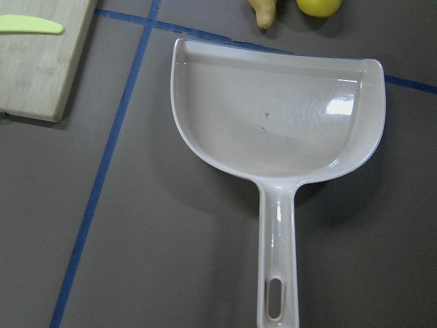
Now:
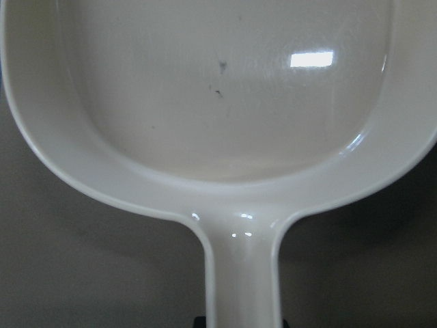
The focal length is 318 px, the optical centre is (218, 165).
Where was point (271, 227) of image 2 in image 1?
[275, 191]
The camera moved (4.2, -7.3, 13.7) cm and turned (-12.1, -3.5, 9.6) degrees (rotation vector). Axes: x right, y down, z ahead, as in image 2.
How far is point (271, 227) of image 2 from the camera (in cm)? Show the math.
Match in image 1: (275, 191)
Lens distortion: small
Without the rotation = (275, 191) rotated by (12.1, 3.5, -9.6) degrees = (294, 112)
Disparity in y = 112 − 227 = -115 px
Pixels from centre = 112 − 165 = -53 px
Depth = (focal length × move down − pixels from centre × move ahead) ÷ disparity = (318 × (-7.3) − (-53) × 13.7) ÷ (-115) = (-2321.4 − (-726.1)) ÷ (-115) = -1595.3 ÷ (-115) = 13.9 cm
